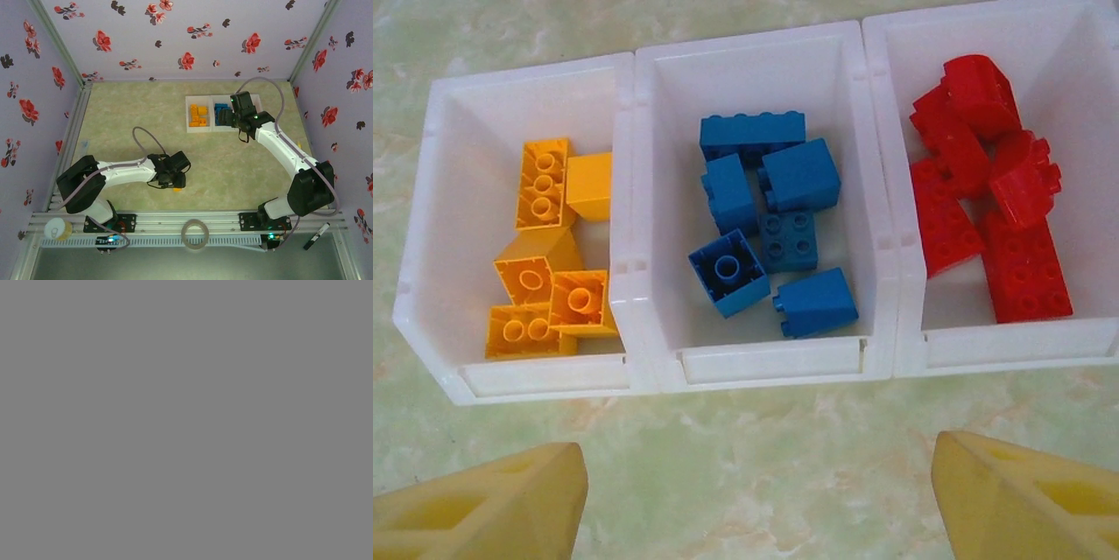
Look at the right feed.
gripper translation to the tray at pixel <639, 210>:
Left 5cm, up 1cm and forward 14cm
